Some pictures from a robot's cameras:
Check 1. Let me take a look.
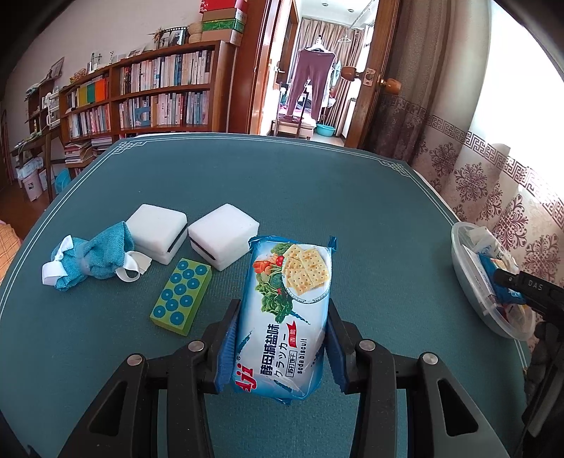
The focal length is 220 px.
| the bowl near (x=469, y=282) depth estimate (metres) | 0.181 |
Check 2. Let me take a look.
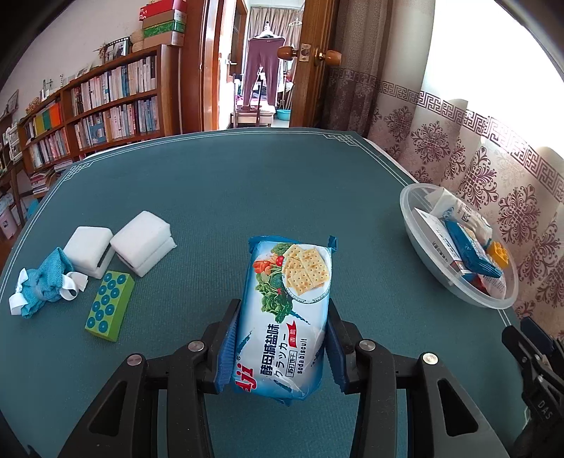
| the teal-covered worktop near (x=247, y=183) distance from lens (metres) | 0.282 |
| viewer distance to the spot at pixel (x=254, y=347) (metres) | 0.092 |
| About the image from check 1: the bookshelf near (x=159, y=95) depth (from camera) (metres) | 0.908 |
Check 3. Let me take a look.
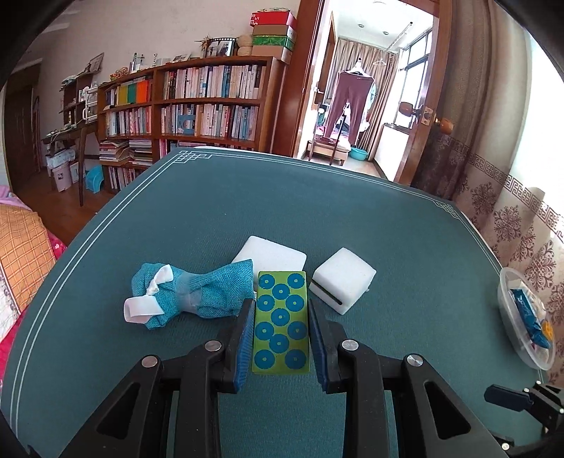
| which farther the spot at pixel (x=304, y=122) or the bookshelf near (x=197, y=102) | spot at pixel (x=304, y=122) |
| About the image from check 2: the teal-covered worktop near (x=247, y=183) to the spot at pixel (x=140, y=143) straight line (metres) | 0.334 |
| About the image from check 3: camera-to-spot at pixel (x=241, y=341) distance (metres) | 0.085 |
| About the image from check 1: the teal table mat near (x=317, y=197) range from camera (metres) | 0.295 |
